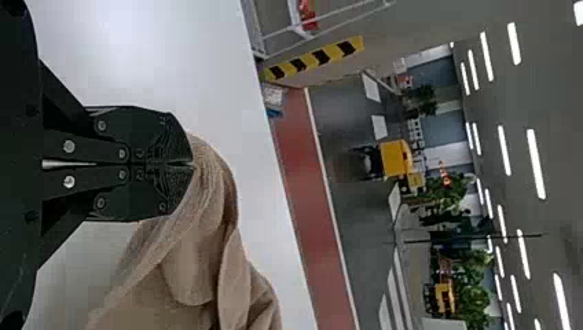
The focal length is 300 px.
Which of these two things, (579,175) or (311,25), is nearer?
(311,25)

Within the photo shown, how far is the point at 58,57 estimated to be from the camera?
306 millimetres

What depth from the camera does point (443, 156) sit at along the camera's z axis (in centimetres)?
1241.6

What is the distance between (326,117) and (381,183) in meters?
2.973

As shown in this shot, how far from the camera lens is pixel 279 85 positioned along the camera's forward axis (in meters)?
2.703

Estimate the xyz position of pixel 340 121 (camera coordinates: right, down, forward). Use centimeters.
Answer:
(69.7, -60.3, 427.7)

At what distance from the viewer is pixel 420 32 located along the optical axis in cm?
198.9

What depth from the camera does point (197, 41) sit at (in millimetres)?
491

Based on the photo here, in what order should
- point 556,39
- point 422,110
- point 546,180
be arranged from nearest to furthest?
point 556,39 < point 546,180 < point 422,110

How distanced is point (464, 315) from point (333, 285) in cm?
816.0

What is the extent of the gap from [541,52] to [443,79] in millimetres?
8279

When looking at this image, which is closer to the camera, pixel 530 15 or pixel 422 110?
pixel 530 15

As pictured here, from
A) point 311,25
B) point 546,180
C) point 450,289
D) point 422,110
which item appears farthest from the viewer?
point 422,110

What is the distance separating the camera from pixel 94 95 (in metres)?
0.332

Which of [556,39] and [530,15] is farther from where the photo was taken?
[556,39]

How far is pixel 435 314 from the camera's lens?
305.76 inches

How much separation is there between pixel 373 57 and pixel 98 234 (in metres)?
2.406

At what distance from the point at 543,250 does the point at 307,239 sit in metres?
5.780

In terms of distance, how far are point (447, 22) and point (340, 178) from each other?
2.220m

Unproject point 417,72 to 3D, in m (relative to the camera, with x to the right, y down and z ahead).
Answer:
(5.172, -3.772, 12.204)

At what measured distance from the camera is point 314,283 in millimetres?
2578

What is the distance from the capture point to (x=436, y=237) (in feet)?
21.302

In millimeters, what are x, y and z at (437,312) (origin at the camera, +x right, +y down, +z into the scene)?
(3852, 3933, 7773)
